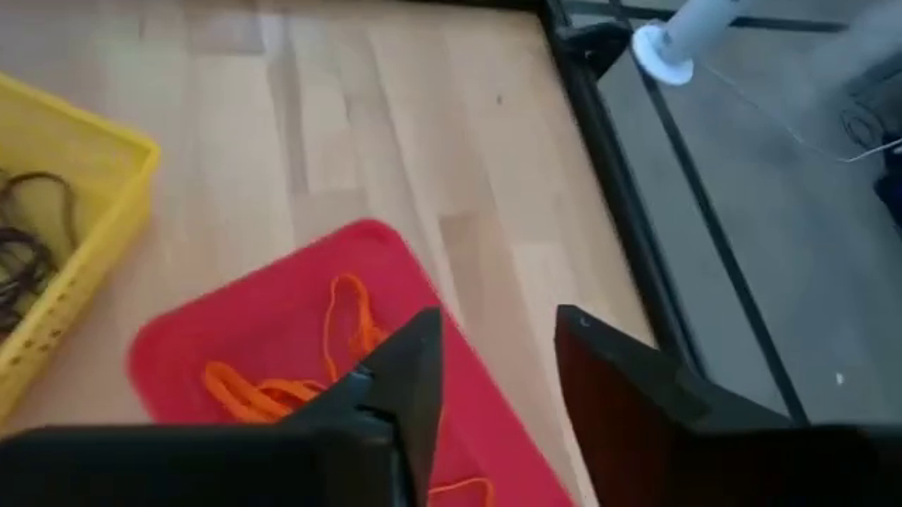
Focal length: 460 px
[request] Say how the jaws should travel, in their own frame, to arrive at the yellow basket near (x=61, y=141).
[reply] Left: 208 millimetres, then up: 29 millimetres, then forward: 139 millimetres.
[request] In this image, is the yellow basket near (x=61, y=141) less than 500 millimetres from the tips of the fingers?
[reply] Yes.
